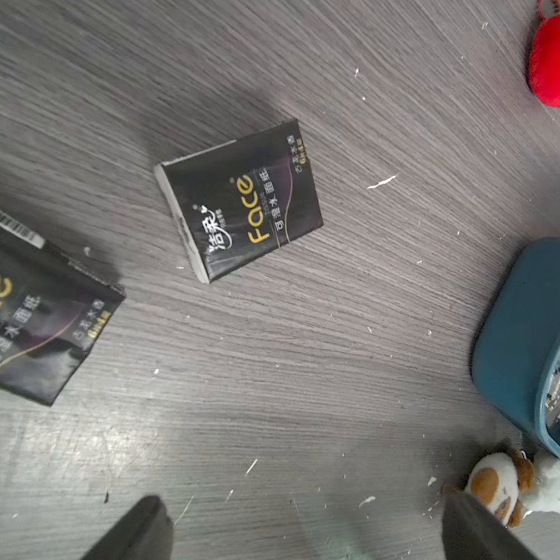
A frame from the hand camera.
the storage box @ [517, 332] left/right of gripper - Right
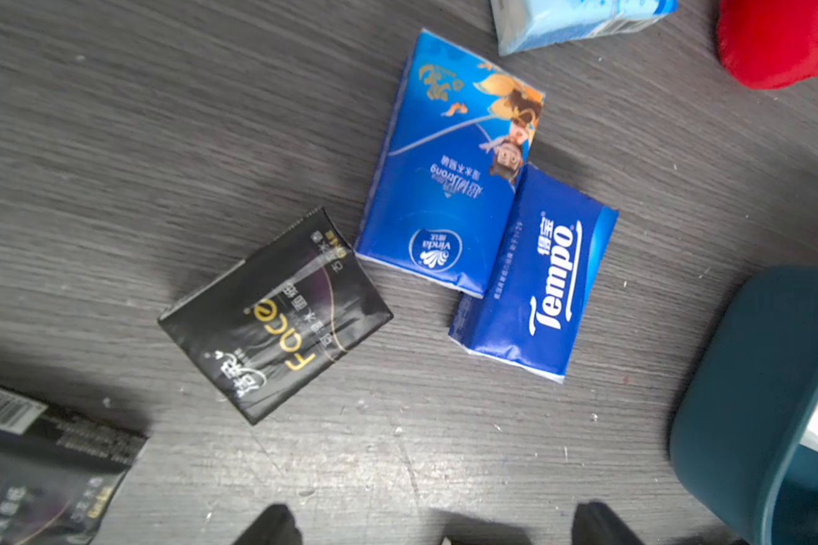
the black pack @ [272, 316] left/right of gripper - Left
